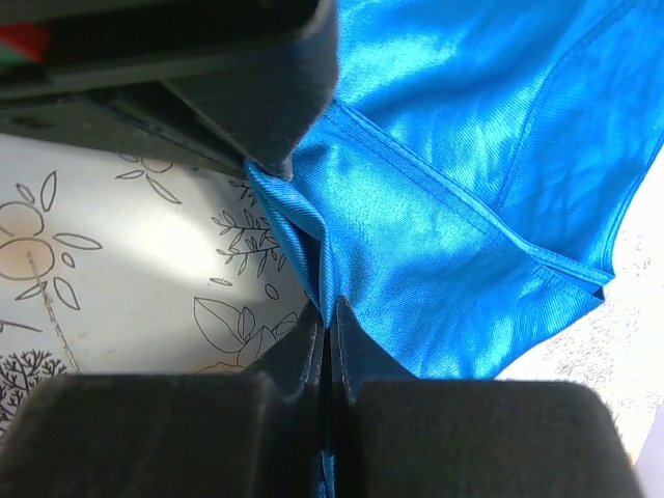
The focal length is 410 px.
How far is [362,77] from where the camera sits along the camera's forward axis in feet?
0.487

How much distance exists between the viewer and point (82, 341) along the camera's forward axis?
0.376 feet

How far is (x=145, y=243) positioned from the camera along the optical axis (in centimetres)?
11.8

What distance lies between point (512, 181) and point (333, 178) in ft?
0.349

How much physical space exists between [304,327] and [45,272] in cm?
7.0

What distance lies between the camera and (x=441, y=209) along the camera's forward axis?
0.590 ft

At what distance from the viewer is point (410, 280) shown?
180 millimetres

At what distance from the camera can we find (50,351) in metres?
0.111

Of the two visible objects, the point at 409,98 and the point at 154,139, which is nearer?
the point at 154,139

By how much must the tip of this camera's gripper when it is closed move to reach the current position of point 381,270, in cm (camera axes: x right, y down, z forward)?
(2.2, -1.2, 2.0)

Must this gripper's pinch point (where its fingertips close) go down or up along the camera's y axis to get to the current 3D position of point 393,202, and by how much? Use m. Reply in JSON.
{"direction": "up", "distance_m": 0.040}

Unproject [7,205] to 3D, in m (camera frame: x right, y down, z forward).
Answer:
(-0.079, -0.012, 0.099)

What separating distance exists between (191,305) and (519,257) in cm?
16.8

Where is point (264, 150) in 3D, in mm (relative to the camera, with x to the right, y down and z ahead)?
(-14, -22, 85)

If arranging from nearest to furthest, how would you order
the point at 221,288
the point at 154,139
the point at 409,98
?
the point at 154,139
the point at 221,288
the point at 409,98

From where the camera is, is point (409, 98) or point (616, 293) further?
point (616, 293)

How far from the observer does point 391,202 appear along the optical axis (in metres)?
0.165

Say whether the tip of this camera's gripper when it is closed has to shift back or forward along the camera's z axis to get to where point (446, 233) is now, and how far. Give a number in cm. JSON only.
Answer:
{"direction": "forward", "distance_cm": 3.6}

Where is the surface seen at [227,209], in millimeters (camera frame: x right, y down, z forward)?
(-33, -14, 128)

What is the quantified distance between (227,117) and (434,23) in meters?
0.129

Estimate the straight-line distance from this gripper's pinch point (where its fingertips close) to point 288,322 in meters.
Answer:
0.016

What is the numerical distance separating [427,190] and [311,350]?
105mm

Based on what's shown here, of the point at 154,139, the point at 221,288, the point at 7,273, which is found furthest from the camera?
the point at 221,288

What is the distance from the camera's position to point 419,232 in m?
0.176

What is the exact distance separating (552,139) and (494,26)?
7.4 centimetres

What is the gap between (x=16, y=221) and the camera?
3.94 inches

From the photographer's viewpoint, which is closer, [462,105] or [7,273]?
[7,273]
